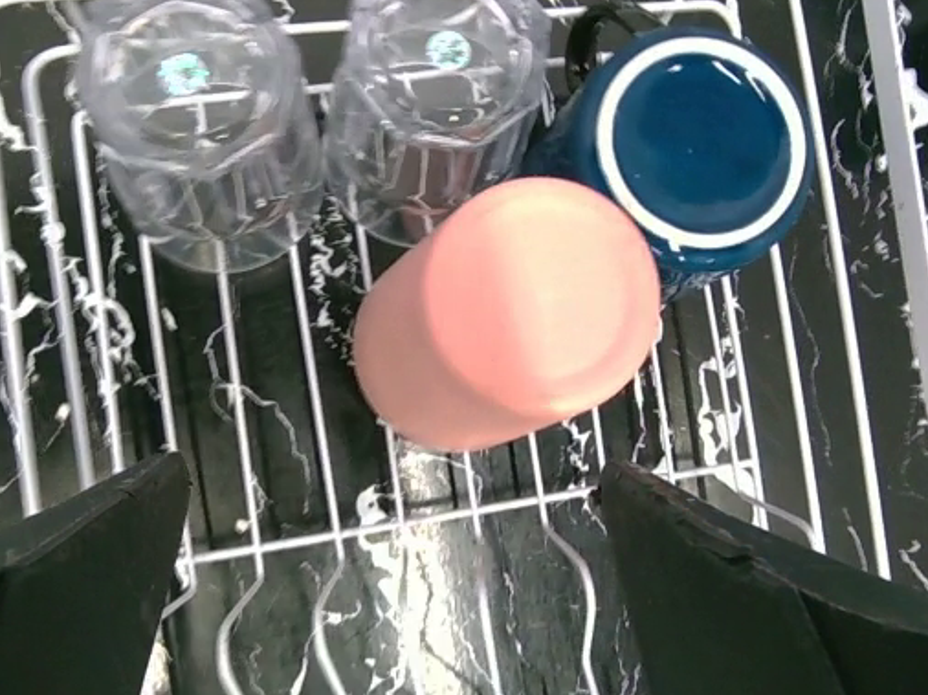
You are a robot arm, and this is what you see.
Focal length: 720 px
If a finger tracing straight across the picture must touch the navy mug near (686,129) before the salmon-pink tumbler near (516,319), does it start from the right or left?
right
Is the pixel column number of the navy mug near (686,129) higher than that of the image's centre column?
yes
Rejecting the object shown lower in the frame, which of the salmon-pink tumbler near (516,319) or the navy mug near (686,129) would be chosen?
the navy mug
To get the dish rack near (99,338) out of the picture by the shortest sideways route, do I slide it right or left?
left
